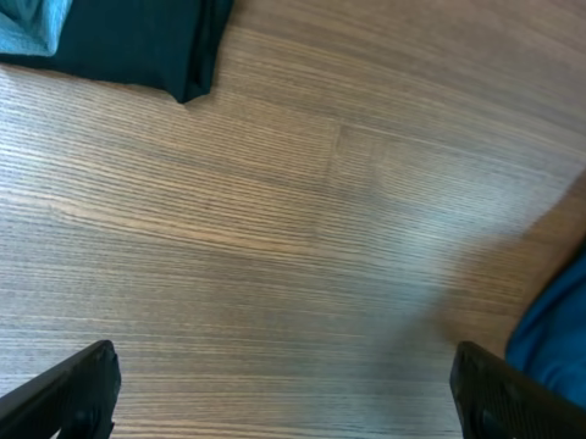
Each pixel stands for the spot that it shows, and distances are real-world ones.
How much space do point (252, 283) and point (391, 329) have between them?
0.118m

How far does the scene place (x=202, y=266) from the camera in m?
0.255

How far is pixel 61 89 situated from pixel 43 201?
6.4 cm

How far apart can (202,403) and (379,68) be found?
0.261 meters

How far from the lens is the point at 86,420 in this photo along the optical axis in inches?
3.21

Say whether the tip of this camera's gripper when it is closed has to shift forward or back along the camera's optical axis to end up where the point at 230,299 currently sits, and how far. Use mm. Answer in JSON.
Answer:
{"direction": "forward", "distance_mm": 168}

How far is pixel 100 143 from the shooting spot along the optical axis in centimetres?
22.9

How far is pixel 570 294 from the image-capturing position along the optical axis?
327mm

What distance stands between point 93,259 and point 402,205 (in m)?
0.213

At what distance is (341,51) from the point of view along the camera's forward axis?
0.269m

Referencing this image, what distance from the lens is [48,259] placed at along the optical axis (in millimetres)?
227

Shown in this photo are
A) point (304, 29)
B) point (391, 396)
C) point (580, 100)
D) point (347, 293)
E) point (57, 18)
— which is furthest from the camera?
point (580, 100)

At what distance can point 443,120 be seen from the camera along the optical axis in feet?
0.983

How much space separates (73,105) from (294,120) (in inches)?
5.21

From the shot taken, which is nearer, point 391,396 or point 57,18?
point 57,18

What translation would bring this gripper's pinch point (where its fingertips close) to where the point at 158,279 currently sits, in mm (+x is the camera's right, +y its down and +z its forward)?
(-83, 4, 152)

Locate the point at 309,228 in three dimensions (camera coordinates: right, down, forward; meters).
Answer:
(0.011, 0.006, 0.275)

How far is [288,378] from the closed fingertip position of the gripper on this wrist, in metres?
0.204

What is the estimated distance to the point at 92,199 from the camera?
231mm

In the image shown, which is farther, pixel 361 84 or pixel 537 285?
pixel 537 285

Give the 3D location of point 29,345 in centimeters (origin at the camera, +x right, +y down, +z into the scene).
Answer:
(-15.5, 7.4, 22.9)

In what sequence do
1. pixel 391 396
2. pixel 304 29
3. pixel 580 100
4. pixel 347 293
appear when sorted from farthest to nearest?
pixel 580 100
pixel 391 396
pixel 347 293
pixel 304 29

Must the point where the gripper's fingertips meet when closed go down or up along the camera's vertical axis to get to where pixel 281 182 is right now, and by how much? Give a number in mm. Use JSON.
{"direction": "up", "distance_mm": 59}

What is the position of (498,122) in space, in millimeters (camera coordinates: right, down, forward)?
(164, -77, 316)

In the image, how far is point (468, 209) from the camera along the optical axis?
31.6 cm

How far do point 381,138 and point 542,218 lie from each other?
172mm

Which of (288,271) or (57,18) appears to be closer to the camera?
(57,18)
